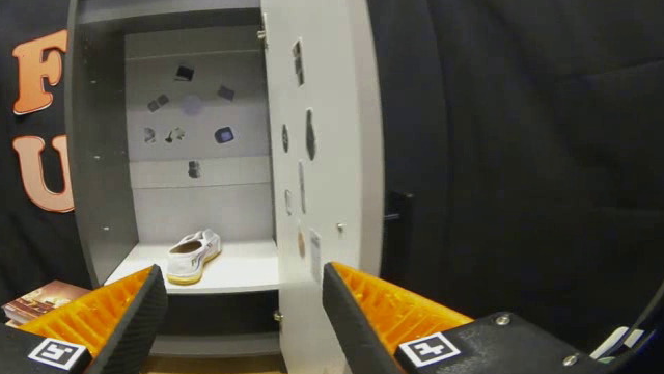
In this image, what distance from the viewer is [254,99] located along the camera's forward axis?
755 millimetres

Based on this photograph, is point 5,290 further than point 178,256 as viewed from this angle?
Yes

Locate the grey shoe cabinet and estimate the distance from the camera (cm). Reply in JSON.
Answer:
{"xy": [99, 136], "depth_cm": 50.5}

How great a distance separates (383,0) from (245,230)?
0.898 m

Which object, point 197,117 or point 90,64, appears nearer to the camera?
point 90,64

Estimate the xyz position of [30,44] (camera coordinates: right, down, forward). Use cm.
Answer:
(-92.2, -47.9, 65.1)

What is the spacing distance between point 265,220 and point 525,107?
75.5 cm

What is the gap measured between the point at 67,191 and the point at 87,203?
490 mm

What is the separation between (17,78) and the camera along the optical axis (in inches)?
25.97

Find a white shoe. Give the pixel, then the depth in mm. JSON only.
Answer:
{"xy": [193, 256], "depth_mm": 563}

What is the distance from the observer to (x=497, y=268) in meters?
0.938

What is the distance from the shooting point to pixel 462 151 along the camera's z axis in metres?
1.041

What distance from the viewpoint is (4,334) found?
5.6cm

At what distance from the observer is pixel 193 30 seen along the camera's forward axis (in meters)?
0.682

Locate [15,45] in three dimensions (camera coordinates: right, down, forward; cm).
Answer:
(-99.2, -48.2, 63.2)

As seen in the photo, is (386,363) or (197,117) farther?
(197,117)

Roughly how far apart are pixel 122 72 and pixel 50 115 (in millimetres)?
359

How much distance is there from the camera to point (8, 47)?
2.048ft

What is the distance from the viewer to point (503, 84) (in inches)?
32.89
